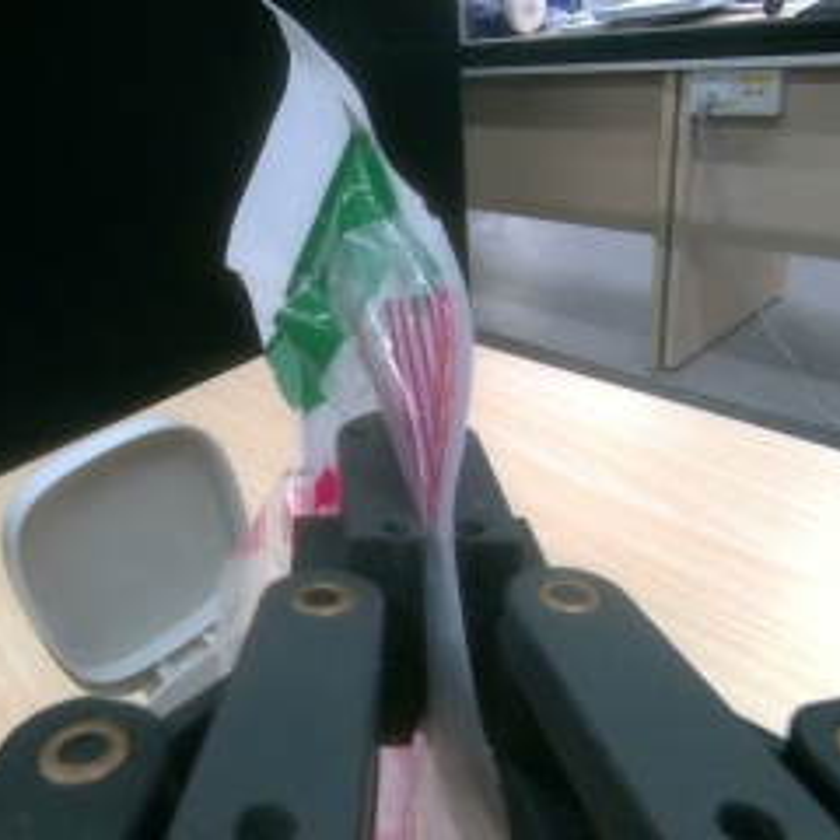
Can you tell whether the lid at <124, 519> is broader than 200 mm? no
